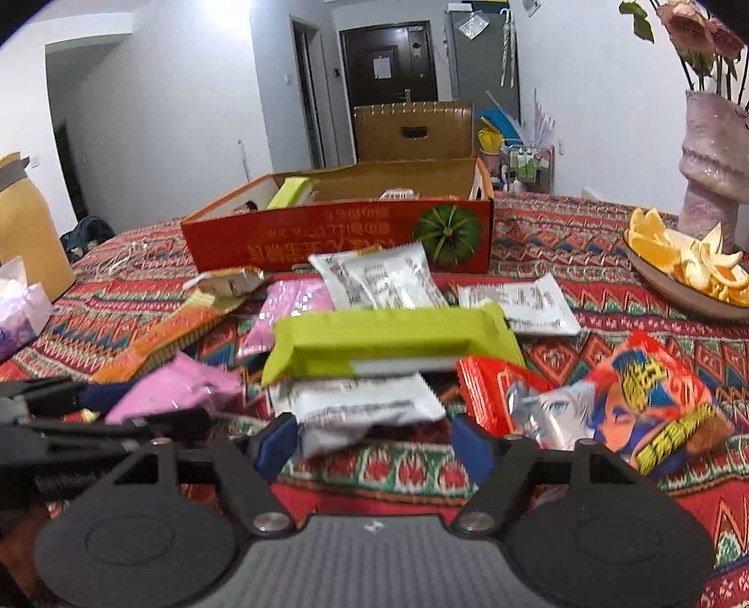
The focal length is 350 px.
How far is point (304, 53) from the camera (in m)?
2.679
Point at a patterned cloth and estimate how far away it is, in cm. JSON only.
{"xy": [608, 224], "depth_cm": 38.5}
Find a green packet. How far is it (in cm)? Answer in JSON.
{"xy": [393, 342], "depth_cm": 18.3}
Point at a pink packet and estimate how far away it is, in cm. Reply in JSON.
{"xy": [173, 382], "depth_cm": 18.2}
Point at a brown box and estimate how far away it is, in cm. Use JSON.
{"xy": [412, 130], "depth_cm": 99.1}
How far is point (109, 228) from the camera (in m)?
1.850
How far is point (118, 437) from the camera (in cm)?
11.3
